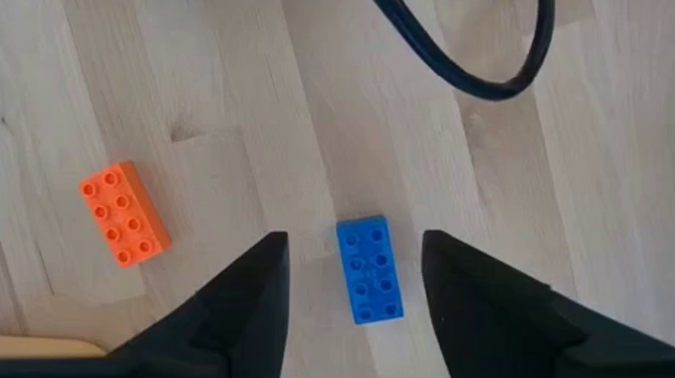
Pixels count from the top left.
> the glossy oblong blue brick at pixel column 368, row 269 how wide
Approx. 3.3 centimeters
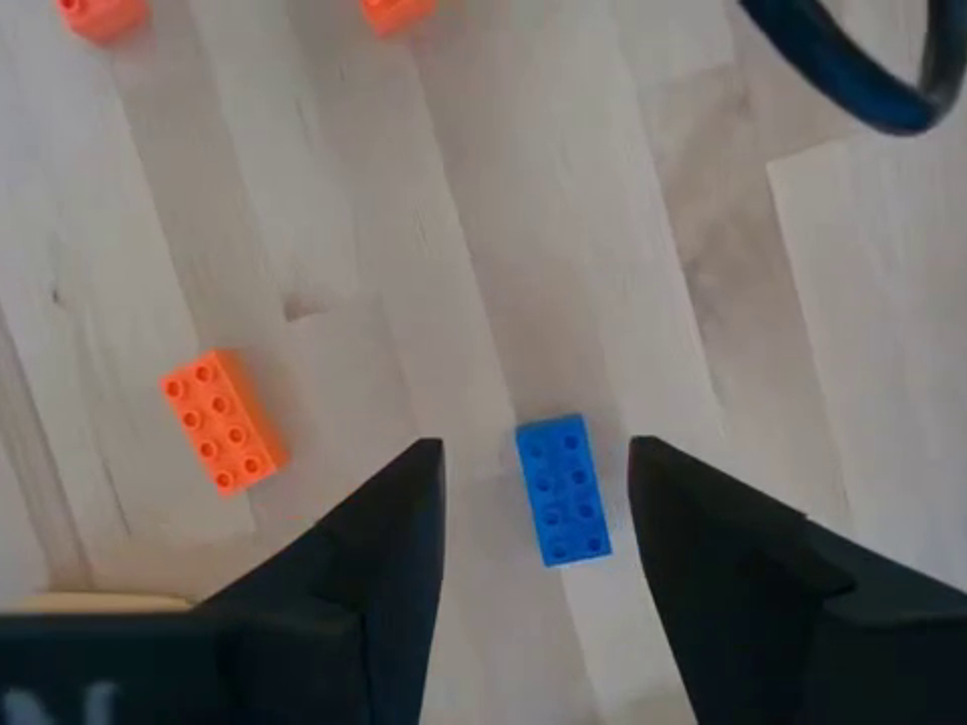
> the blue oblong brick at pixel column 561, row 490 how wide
Approx. 3.3 centimeters
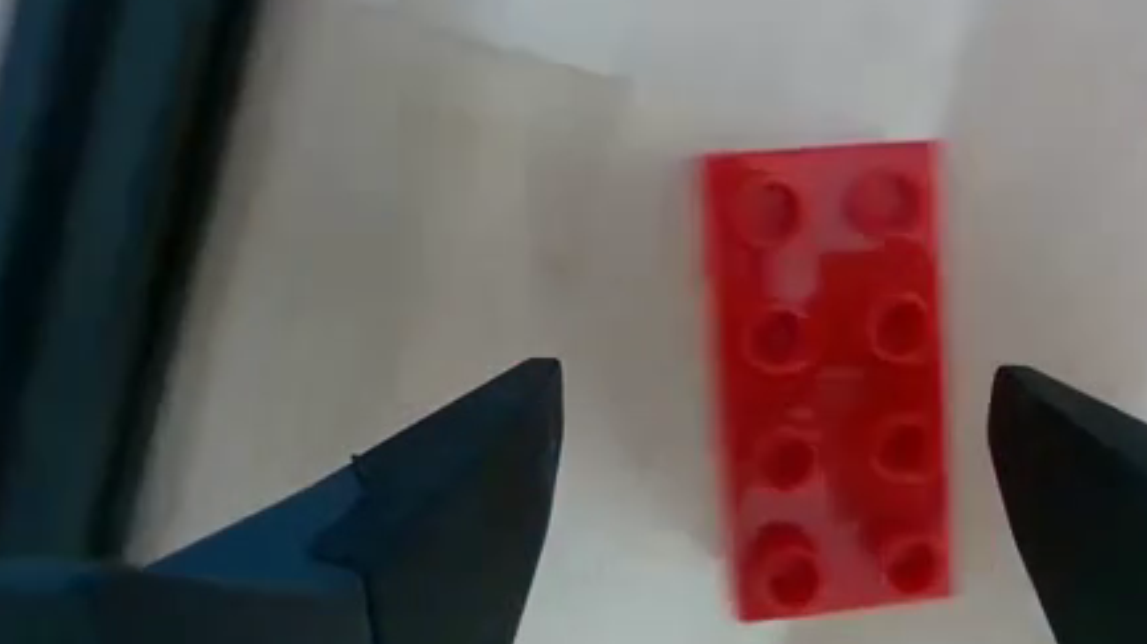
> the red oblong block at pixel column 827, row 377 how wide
Approx. 3.1 centimeters
